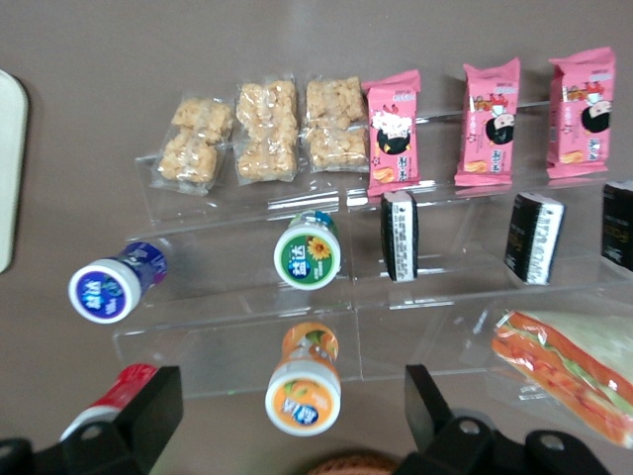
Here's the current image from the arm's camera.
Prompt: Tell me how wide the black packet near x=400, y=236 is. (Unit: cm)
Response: 3.3

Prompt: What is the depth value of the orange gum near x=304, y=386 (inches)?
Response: 10.8

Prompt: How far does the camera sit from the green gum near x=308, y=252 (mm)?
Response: 316

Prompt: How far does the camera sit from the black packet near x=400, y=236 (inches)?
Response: 13.3

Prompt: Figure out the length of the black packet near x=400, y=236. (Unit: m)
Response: 0.083

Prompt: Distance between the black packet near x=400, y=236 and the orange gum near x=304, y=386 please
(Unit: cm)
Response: 15.1

